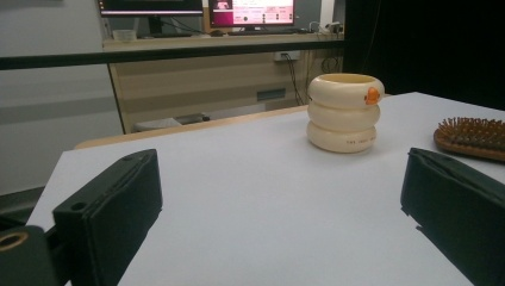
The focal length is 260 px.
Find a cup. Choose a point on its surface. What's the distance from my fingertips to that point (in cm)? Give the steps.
Where the fingertips would meet: pixel (274, 160), depth ≈ 11.4 cm
Cup: pixel (344, 113), depth ≈ 34.6 cm
Ahead = object depth − fingertip depth = 34.6 − 11.4 = 23.2 cm
Right of the fingertips ≈ 11.3 cm
Down from the fingertips ≈ -4.7 cm
Distance = √(ahead² + right² + down²) = √(23.2² + 11.3² + (-4.7)²) = 26.2 cm
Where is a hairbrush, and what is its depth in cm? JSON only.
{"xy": [471, 136], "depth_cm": 35.5}
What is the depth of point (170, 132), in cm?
51.5
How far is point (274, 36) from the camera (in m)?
1.613
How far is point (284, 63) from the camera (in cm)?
165.6
